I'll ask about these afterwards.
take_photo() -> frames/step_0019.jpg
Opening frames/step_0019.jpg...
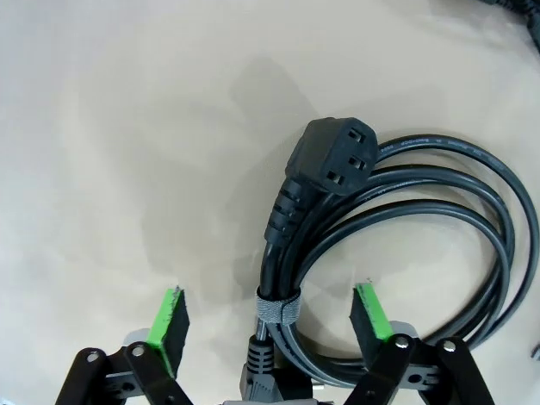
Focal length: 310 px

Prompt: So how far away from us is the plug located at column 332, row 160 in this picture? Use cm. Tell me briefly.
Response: 8.6 centimeters, roughly.

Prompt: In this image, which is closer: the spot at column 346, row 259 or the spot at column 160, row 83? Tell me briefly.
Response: Looks like the spot at column 160, row 83.

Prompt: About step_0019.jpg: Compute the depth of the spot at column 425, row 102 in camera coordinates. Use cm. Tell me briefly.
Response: Around 11.8 centimeters.

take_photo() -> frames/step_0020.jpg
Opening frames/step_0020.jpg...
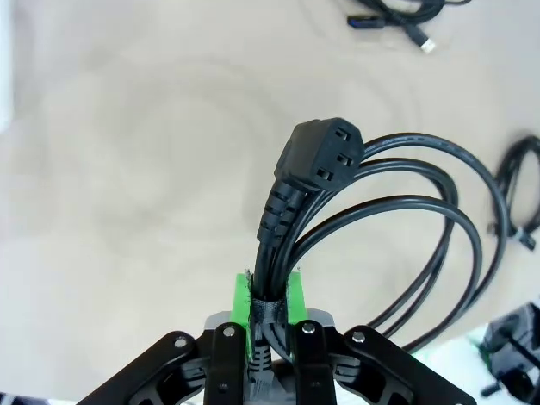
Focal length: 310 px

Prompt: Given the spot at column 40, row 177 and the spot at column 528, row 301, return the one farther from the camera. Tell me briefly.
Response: The spot at column 528, row 301, by depth.

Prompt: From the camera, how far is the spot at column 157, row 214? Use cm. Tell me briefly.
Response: Maybe 26.5 centimeters.

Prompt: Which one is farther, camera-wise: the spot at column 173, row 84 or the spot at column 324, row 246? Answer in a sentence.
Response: It's the spot at column 324, row 246.

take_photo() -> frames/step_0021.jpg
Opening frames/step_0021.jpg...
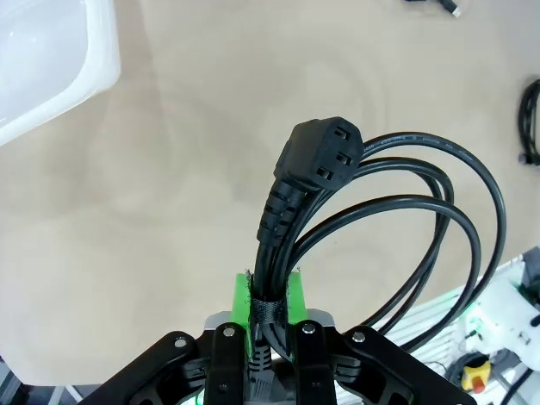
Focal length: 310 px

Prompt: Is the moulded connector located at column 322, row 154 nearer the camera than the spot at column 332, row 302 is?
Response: Yep.

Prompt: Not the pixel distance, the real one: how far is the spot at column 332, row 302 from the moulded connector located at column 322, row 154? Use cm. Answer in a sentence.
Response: I get 30.7 centimeters.

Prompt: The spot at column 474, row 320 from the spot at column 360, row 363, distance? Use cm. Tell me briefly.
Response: Roughly 72.5 centimeters.

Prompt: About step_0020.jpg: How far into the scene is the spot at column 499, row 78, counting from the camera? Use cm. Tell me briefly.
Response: About 27.7 centimeters from the camera.

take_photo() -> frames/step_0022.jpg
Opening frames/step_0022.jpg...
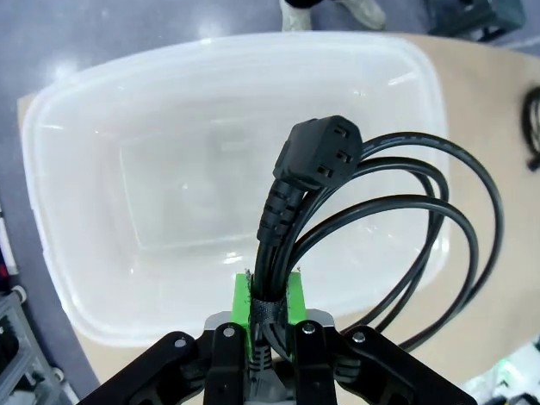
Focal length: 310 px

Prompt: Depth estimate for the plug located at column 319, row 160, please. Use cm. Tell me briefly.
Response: 11.7 centimeters from the camera.

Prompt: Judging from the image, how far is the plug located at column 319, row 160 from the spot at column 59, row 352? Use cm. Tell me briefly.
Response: Approximately 175.1 centimeters.

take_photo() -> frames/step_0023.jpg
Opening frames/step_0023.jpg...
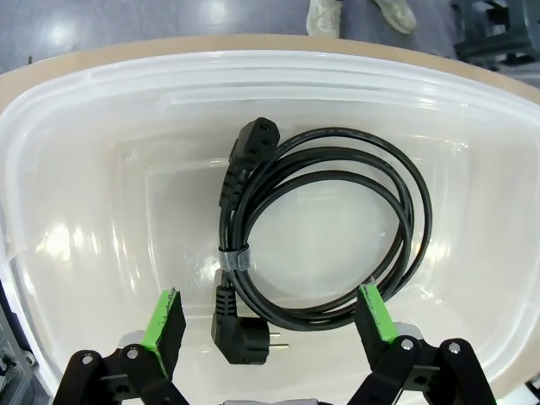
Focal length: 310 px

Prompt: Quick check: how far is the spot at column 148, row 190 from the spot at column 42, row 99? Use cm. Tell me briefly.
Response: approx 12.0 centimeters

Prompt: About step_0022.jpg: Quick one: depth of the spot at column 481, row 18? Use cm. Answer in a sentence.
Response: The spot at column 481, row 18 sits about 89.3 centimeters away.

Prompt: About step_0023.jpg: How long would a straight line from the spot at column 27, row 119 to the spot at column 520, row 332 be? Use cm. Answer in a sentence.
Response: I get 33.7 centimeters.

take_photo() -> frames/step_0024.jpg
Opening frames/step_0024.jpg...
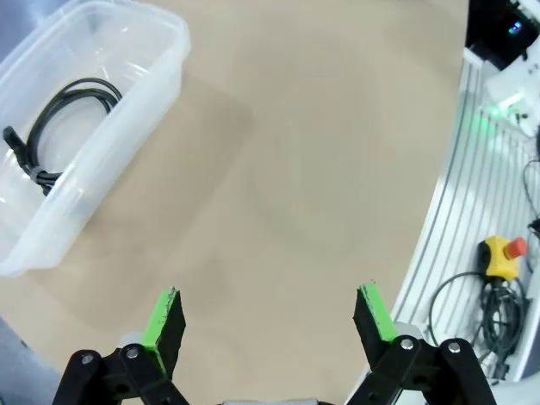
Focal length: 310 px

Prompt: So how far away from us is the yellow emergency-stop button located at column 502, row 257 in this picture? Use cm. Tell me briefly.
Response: Maybe 48.9 centimeters.

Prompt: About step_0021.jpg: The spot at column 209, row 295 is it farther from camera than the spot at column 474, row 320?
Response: Nope.

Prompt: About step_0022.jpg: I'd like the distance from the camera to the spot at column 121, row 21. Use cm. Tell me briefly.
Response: About 101.4 centimeters.

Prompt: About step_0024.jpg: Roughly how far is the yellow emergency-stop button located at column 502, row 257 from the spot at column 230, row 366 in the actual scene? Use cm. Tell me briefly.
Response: Around 54.0 centimeters, point to point.

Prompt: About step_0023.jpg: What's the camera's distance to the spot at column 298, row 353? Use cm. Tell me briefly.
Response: About 23.9 centimeters.

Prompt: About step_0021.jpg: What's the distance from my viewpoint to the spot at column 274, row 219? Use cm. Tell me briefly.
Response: Approximately 12.4 centimeters.

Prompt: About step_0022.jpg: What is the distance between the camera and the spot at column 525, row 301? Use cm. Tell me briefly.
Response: Maybe 44.7 centimeters.

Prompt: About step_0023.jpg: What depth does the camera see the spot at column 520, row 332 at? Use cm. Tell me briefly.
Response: About 17.8 centimeters.

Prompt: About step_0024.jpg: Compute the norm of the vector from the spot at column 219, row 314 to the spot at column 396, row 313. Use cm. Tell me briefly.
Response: Roughly 33.5 centimeters in a straight line.

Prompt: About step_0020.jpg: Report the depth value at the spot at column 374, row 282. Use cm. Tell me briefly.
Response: Depth: 32.3 centimeters.

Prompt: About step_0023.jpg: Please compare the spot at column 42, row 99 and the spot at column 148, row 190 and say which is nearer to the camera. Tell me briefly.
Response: Should be the spot at column 42, row 99.

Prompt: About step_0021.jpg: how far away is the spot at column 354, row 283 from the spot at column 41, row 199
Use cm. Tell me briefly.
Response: About 39.1 centimeters, straight-line.

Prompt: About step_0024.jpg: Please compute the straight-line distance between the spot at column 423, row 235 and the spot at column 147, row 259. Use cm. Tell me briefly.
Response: Around 48.1 centimeters.

